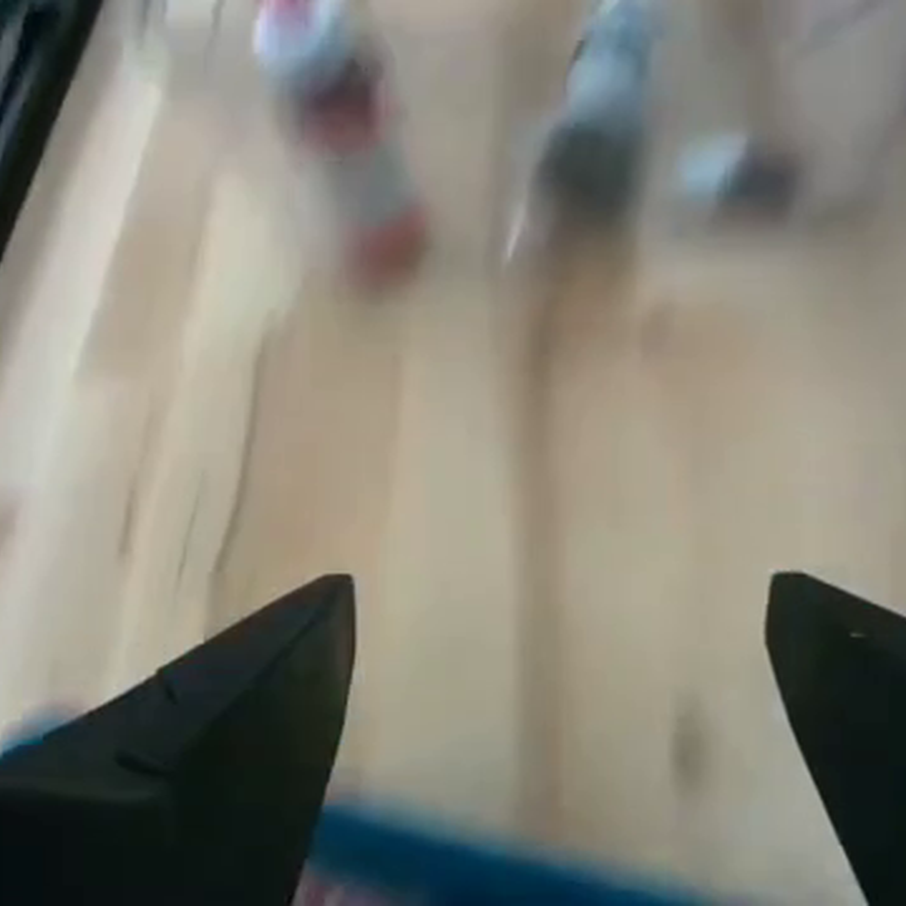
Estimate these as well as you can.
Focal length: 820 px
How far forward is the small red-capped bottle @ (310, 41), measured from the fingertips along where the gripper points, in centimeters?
16.5 cm.

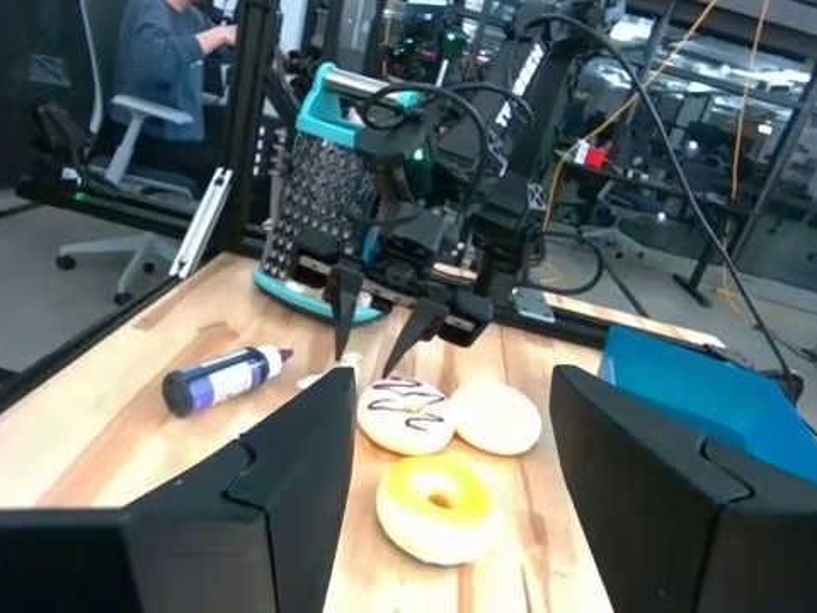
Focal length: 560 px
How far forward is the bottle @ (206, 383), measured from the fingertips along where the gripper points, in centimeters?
26.4 cm.

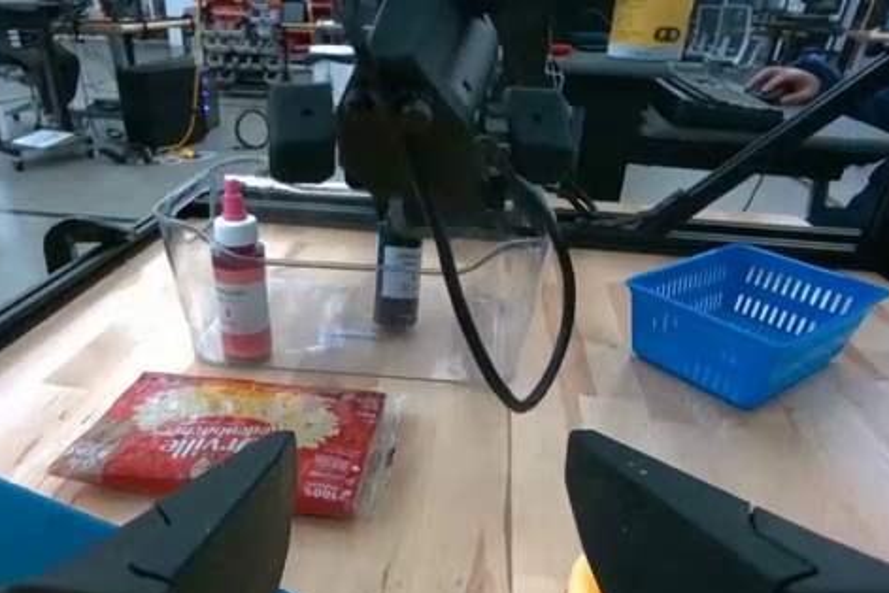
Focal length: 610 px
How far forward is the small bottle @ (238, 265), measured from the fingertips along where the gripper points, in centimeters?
27.6 cm.

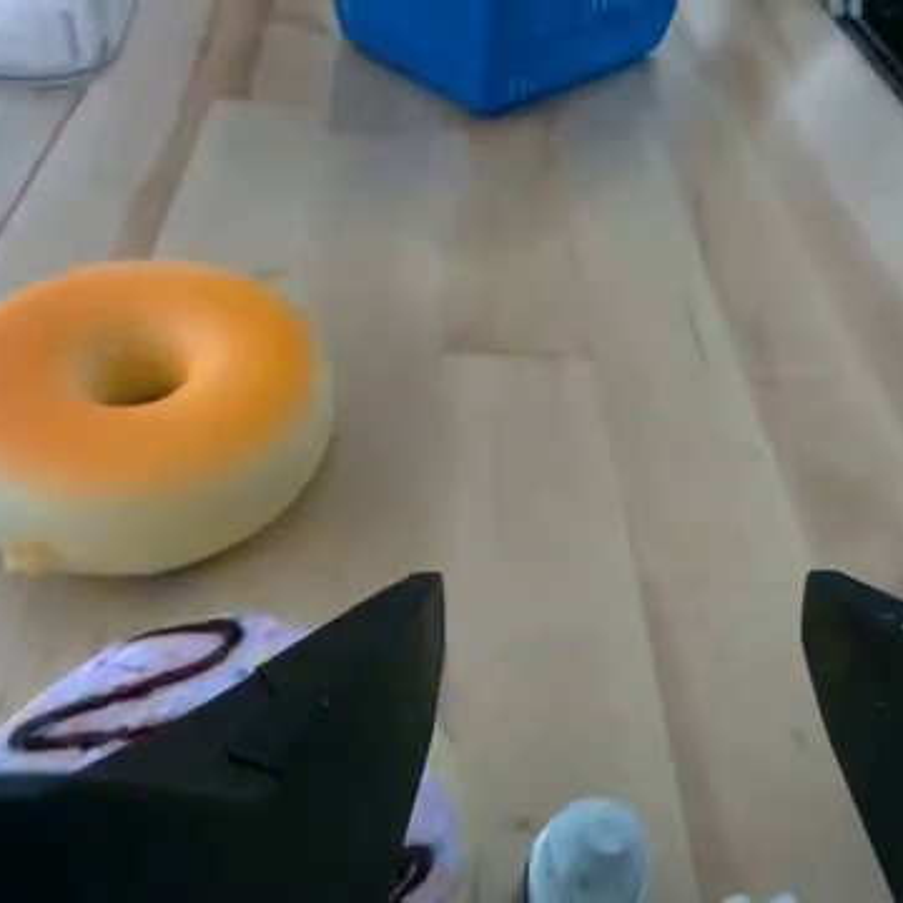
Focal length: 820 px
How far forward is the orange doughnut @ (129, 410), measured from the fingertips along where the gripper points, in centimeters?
6.2 cm.

